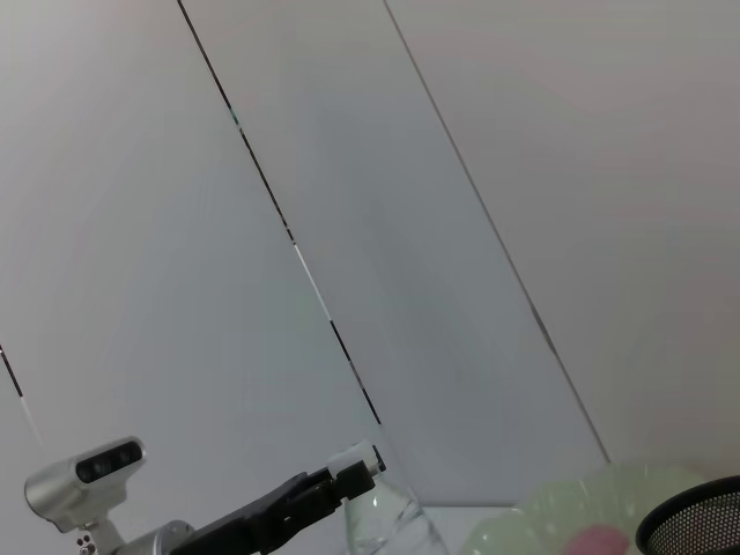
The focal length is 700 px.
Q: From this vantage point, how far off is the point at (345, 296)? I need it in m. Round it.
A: 0.97
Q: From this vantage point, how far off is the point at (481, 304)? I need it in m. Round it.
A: 0.75
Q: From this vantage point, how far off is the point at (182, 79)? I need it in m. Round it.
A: 1.00
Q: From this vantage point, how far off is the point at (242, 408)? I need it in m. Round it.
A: 0.94
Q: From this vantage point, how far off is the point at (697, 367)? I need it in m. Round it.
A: 0.56
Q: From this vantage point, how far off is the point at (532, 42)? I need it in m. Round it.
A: 0.57
